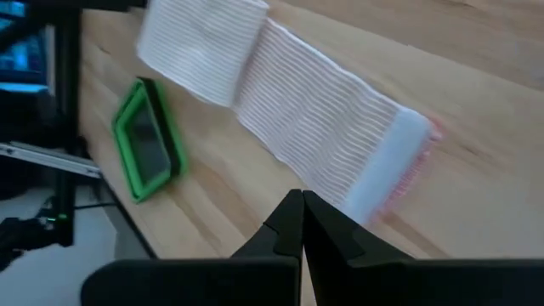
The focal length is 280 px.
[request] What's the camera depth reading for the spot at pixel x=514, y=48? I need it in centimetres.
[reply] 11.3cm.
[request] How much distance separates the camera from the spot at pixel x=366, y=121? I need it in centimetres.
[reply] 15.5cm.
[request] Give me the direct distance from the spot at pixel x=399, y=46 to the spot at pixel x=55, y=162. I need it in centimetres.
[reply] 53.1cm.
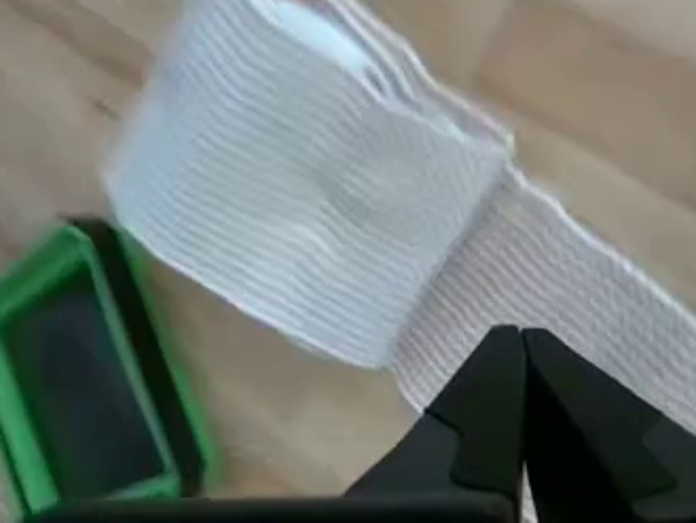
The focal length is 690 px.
[request] What's the camera depth reading for the spot at pixel x=15, y=119? I need it in centimetres.
[reply] 31.8cm.
[request] How much distance separates the camera from the spot at pixel x=295, y=276? I need it in centimetres.
[reply] 19.3cm.
[request] Give me the direct distance from the spot at pixel x=667, y=454 to the spot at pixel x=417, y=485. I need it in centimetres.
[reply] 2.4cm.
